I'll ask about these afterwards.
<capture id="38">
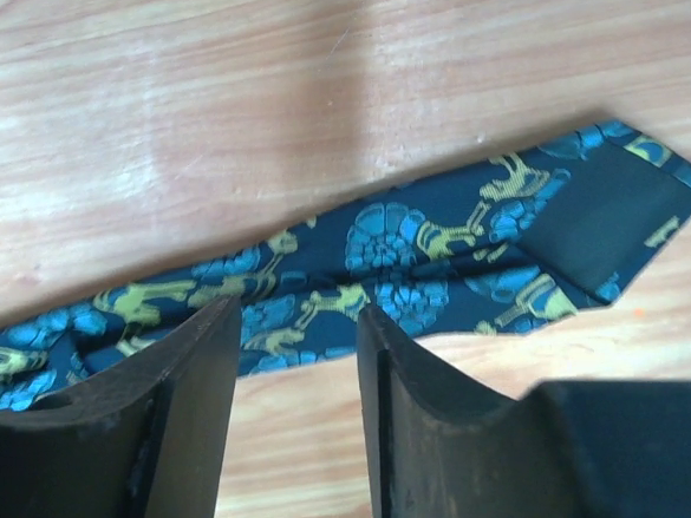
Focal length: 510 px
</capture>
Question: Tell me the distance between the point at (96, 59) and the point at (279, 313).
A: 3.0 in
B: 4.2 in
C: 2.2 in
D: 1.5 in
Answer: B

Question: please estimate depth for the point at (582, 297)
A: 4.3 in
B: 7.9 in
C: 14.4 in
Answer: B

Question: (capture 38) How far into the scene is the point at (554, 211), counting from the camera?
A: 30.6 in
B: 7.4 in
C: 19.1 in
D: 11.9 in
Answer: B

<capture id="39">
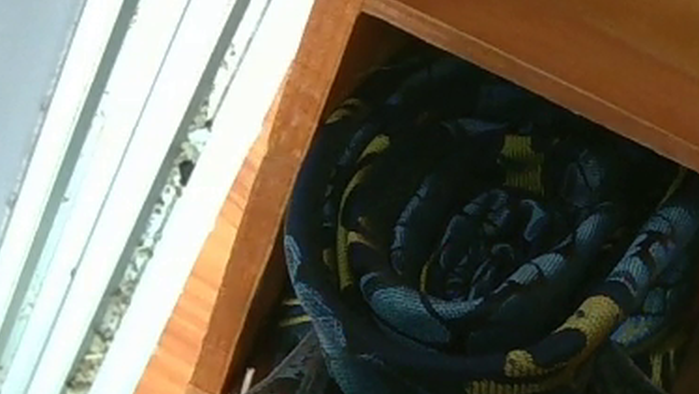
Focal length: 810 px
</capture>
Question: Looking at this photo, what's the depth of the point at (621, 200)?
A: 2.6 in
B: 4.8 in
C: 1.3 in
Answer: B

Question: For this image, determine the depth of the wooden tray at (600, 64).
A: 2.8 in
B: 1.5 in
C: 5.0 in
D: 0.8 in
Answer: C

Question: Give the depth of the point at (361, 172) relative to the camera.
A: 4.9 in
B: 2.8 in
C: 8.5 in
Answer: A

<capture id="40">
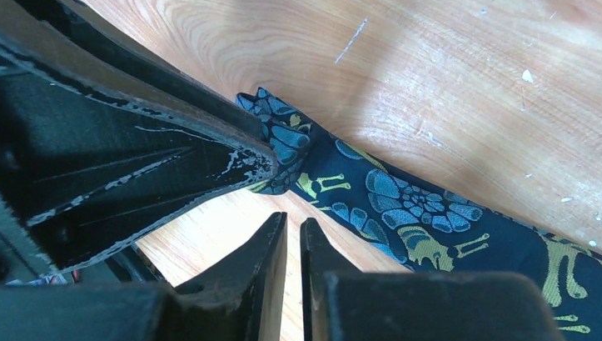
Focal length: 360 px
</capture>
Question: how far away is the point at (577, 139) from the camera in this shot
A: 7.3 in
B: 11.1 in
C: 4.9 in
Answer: C

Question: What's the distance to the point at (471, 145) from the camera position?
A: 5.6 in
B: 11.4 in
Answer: A

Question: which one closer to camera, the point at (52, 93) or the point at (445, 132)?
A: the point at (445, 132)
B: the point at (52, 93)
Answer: B

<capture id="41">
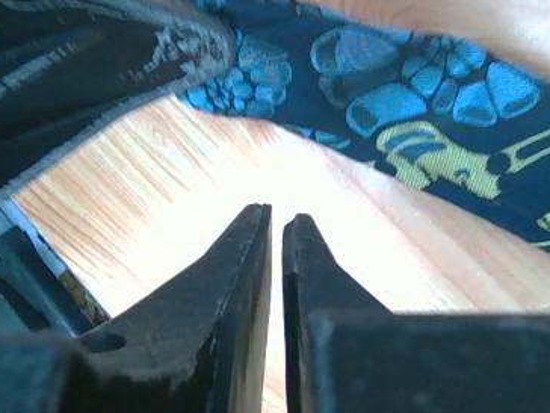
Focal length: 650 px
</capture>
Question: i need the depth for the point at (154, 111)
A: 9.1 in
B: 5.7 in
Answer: A

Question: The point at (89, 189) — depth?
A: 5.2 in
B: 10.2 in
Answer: B

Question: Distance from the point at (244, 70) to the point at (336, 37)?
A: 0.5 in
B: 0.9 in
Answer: B

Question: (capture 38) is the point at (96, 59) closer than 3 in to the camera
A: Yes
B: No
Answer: B

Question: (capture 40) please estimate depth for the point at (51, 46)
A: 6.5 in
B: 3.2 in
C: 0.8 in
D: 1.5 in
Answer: B

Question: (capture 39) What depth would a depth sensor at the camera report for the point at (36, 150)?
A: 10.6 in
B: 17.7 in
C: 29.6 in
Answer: A

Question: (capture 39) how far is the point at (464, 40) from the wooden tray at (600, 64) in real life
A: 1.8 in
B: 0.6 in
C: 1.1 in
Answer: C

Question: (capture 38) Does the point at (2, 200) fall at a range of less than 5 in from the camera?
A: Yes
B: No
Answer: B

